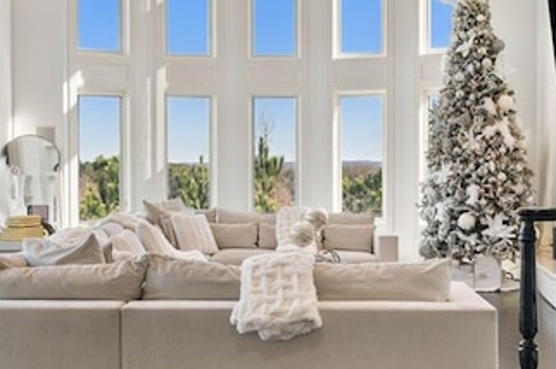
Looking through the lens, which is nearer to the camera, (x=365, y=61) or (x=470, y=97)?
(x=470, y=97)

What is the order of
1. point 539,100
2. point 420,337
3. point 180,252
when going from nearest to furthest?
point 420,337 < point 180,252 < point 539,100

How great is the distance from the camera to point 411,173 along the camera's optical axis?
10.8 meters

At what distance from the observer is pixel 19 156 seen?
9.56 m

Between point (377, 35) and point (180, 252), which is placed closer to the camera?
point (180, 252)

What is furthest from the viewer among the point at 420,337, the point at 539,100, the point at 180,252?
the point at 539,100

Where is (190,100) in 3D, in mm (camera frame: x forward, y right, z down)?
(11190, -1265, -1217)

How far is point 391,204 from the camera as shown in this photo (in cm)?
1090

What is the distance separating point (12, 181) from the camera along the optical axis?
29.1ft

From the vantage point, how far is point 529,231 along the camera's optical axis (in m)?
3.61

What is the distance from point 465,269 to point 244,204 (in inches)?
138

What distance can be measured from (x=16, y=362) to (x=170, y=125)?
7.11 m

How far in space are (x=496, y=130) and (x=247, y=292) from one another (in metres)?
5.33

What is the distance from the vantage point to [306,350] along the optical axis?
4.20 m

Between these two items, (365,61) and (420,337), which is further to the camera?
(365,61)

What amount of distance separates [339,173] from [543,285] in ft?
11.8

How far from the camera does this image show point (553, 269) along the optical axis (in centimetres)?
817

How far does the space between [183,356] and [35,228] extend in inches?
136

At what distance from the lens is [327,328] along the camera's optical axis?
13.7ft

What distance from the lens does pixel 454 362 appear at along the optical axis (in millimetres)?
4188

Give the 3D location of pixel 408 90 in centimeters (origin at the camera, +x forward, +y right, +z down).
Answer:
(1079, 182, -131)

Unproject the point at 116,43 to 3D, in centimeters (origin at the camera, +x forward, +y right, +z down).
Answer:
(1097, -230, -201)

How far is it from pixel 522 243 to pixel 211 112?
7961 millimetres
